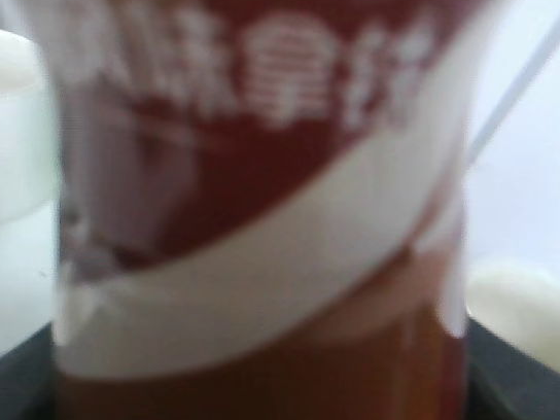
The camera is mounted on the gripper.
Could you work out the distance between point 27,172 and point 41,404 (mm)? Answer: 262
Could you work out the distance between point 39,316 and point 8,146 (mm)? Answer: 94
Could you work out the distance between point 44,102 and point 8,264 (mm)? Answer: 94
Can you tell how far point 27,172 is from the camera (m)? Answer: 0.297
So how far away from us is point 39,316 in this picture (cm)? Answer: 26.7
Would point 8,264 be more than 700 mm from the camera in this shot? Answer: nope
